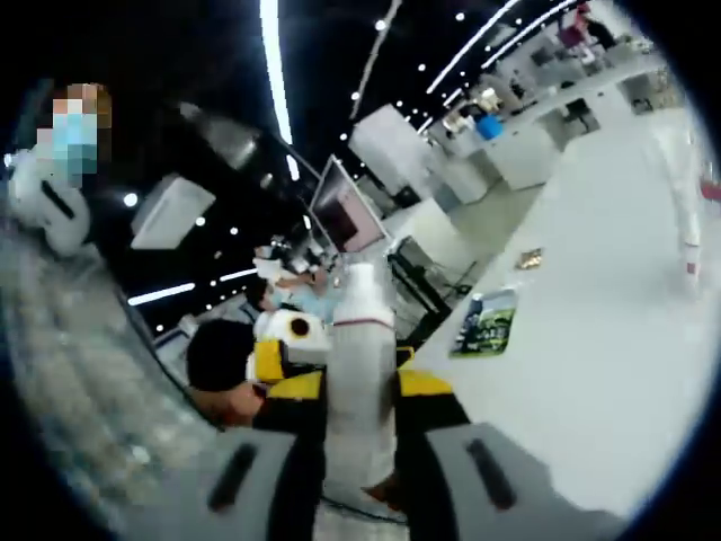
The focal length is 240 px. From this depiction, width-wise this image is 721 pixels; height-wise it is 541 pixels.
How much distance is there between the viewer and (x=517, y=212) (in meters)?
2.022

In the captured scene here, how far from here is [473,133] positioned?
2.435 meters

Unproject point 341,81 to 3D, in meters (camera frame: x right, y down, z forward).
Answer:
(-0.280, -2.800, 2.705)

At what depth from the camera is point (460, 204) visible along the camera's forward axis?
3704mm

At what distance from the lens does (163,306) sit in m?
3.551

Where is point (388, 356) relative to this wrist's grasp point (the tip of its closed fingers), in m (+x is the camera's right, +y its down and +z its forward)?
(0.001, -0.015, -0.024)

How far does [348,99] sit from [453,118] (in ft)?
8.448

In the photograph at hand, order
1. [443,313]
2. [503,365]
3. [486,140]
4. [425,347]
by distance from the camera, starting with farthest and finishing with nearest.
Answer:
[486,140] → [443,313] → [425,347] → [503,365]

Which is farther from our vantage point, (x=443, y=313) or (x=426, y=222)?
(x=426, y=222)

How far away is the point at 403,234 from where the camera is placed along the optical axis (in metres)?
1.845

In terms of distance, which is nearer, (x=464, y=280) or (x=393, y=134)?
(x=464, y=280)

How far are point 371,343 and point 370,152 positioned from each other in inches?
192.41

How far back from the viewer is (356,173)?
5.481 metres

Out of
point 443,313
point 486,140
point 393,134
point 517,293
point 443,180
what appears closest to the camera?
point 517,293

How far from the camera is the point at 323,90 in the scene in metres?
2.701

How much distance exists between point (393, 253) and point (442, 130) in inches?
216.31

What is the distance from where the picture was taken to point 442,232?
1.901m

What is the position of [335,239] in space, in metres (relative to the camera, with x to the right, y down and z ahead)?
(-0.084, -0.096, 0.769)

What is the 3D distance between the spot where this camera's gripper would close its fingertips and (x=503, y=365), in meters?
0.250

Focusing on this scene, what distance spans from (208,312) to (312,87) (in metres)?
5.463

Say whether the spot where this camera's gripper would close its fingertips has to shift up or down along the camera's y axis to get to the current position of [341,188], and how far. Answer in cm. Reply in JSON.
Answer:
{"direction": "up", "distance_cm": 24.7}

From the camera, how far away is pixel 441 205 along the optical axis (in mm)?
4085

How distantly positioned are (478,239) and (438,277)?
0.772m

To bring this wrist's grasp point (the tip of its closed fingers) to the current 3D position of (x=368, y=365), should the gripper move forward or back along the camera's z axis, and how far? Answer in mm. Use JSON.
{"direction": "back", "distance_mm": 29}

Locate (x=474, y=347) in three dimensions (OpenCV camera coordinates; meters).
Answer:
(0.189, 0.131, 0.342)

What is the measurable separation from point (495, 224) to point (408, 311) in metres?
1.420

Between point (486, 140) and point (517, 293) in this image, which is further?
point (486, 140)
